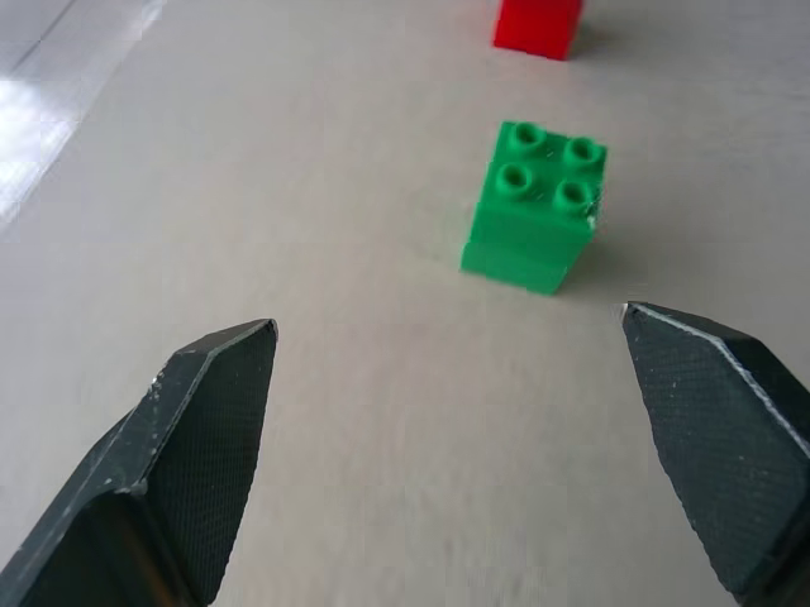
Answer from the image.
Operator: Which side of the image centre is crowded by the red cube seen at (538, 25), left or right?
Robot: right
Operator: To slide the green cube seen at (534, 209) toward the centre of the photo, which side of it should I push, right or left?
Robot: right
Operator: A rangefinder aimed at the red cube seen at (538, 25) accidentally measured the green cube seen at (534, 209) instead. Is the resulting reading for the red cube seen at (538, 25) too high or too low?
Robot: too low
